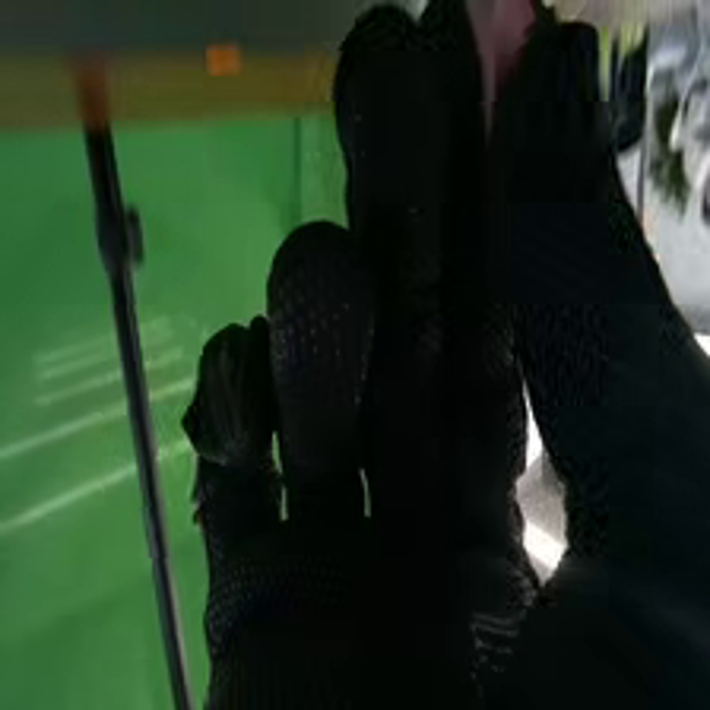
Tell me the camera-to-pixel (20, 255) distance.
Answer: 91 centimetres
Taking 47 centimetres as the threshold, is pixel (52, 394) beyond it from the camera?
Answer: yes
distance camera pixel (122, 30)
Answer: 20 centimetres
